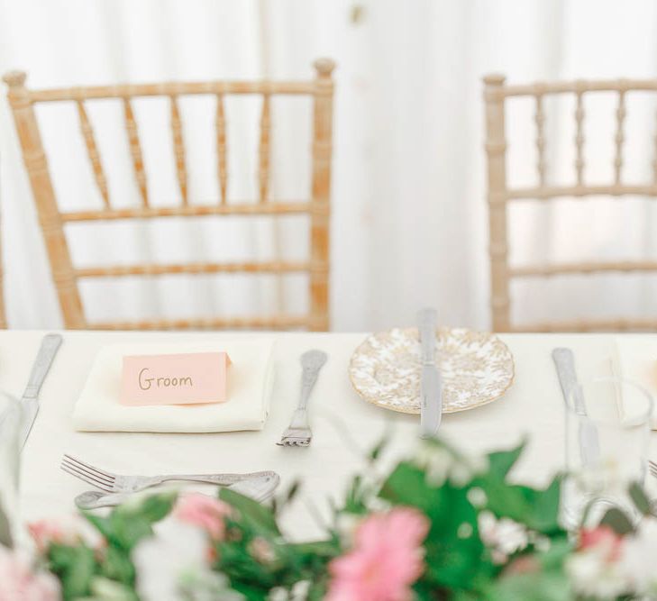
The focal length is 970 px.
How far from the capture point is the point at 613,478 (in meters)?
0.58

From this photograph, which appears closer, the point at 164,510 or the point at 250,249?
the point at 164,510

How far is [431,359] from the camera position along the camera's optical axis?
1195mm

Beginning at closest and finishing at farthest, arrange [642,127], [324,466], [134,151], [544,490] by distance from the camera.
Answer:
[544,490], [324,466], [134,151], [642,127]

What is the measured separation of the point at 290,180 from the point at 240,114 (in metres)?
0.18

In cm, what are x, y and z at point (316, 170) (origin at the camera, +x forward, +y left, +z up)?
(157, 2, 21)

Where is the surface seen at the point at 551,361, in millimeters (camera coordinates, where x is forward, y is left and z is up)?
(1222, -279, -77)

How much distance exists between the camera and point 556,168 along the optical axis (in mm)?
2156

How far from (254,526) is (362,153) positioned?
1.62 meters

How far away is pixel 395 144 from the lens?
2.16m

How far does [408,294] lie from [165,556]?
1.82 metres

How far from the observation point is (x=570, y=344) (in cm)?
126

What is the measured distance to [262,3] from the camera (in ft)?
6.70

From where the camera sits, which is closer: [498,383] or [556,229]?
[498,383]

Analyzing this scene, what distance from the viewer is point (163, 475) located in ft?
3.38

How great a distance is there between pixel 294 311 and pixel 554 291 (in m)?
0.62

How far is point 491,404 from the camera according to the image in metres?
1.14

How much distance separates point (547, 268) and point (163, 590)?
1221 millimetres

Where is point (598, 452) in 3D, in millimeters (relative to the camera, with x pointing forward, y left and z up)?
(848, -235, -133)

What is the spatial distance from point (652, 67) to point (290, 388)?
1255mm

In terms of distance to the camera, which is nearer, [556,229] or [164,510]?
[164,510]

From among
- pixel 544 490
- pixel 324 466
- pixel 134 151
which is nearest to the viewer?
pixel 544 490

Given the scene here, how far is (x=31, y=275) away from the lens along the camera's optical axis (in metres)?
2.31
